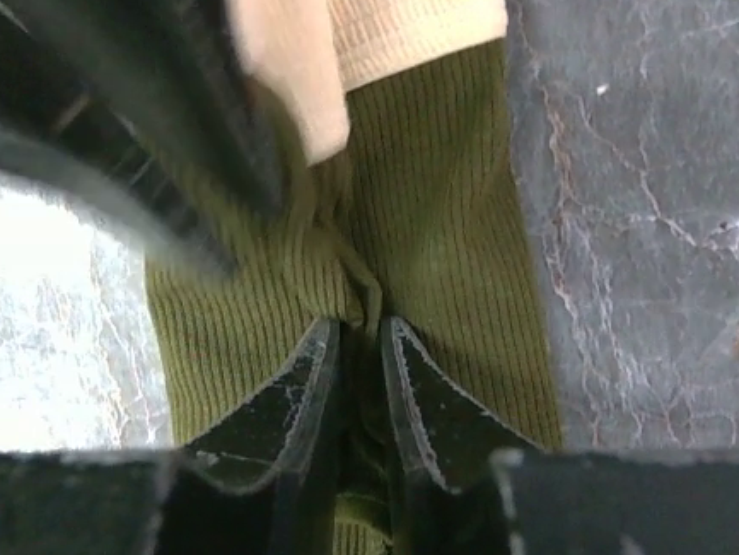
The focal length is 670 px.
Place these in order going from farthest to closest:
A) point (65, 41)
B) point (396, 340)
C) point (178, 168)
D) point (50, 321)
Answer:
point (50, 321), point (396, 340), point (178, 168), point (65, 41)

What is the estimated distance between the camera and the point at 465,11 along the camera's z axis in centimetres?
12.6

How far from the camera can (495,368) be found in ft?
0.472

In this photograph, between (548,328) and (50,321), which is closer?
(548,328)

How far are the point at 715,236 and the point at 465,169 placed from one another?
0.172ft

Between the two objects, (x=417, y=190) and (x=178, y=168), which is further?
(x=417, y=190)

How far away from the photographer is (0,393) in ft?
0.618

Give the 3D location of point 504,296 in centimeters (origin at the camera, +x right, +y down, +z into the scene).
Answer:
(2.8, 0.4, 14.2)

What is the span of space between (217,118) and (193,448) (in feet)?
0.145

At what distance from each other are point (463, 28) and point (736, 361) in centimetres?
8.8

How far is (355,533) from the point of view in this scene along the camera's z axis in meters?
0.147

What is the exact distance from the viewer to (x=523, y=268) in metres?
0.141

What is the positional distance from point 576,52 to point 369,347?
0.247ft

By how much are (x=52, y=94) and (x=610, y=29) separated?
0.355 ft

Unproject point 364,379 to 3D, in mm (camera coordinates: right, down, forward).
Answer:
(-1, 22, 143)

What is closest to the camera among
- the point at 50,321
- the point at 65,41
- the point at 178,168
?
the point at 65,41

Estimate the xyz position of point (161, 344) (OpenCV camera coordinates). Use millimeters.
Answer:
(-51, 16, 163)

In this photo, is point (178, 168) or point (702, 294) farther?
point (702, 294)

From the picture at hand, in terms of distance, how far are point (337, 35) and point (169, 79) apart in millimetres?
56

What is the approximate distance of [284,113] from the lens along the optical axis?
123 millimetres

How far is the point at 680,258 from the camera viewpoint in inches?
5.37

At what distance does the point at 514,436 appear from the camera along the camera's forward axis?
86 mm

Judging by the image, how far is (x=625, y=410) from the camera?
0.475 feet
